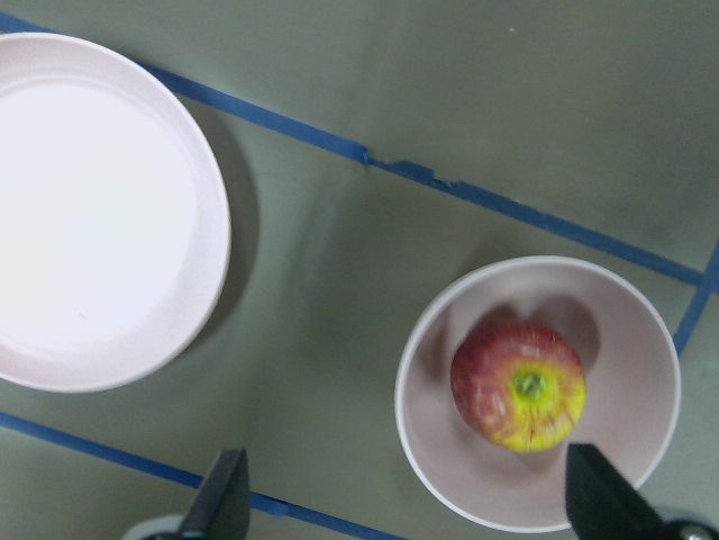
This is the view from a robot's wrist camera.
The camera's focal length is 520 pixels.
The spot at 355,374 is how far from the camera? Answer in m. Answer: Somewhere near 0.337 m.
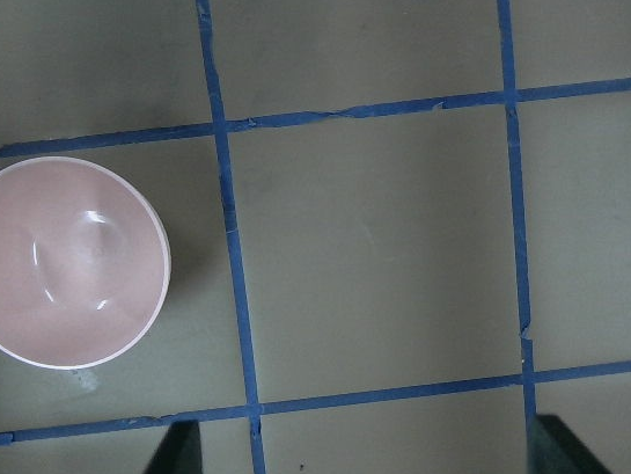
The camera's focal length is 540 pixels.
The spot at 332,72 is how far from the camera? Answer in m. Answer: Somewhere near 0.427 m.
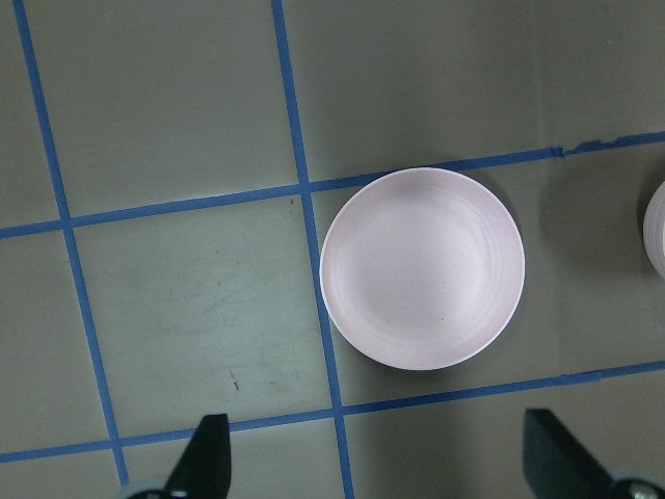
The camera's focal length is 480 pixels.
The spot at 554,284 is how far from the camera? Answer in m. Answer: Somewhere near 0.498 m.
